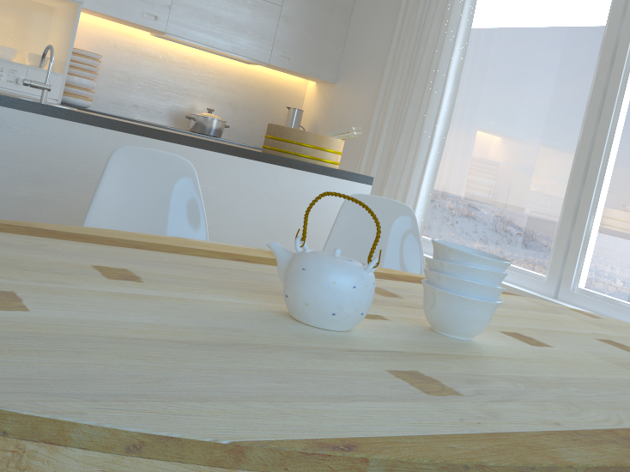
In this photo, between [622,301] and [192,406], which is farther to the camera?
[622,301]

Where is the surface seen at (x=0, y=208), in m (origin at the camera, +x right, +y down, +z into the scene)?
(-1.10, -0.10, 2.67)

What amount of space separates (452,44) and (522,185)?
1040 mm

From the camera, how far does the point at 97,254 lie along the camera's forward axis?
138 cm

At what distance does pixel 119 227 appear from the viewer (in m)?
2.14

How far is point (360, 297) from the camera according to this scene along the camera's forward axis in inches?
46.7

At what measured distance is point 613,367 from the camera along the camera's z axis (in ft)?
4.71

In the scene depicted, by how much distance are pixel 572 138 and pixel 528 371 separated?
9.96 feet

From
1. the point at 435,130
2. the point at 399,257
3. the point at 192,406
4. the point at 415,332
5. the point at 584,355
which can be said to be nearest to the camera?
the point at 192,406

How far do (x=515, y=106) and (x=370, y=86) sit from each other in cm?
129

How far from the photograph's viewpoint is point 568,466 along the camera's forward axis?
2.73 feet

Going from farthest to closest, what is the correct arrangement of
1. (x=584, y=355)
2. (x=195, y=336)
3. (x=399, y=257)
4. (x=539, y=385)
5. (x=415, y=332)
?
(x=399, y=257), (x=584, y=355), (x=415, y=332), (x=539, y=385), (x=195, y=336)

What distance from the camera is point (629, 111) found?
3.74 metres

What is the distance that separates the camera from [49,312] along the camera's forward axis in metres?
0.95

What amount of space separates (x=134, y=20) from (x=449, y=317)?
157 inches

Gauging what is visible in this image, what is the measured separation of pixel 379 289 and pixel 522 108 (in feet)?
9.55

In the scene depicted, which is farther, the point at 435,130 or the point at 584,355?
the point at 435,130

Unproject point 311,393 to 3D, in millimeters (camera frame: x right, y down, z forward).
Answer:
(-4, 176, 870)

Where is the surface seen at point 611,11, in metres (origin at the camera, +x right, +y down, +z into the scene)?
(1.54, -1.16, 3.84)

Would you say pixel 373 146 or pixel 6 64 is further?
pixel 373 146

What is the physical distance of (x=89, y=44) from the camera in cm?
502

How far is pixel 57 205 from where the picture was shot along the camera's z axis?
2773mm

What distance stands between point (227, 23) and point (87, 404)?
4.71m
